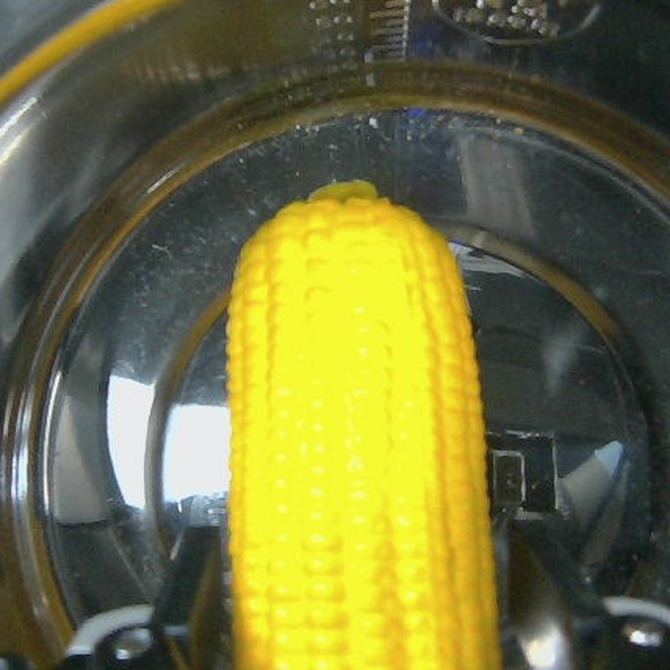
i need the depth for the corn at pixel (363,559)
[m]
Around 0.131 metres.
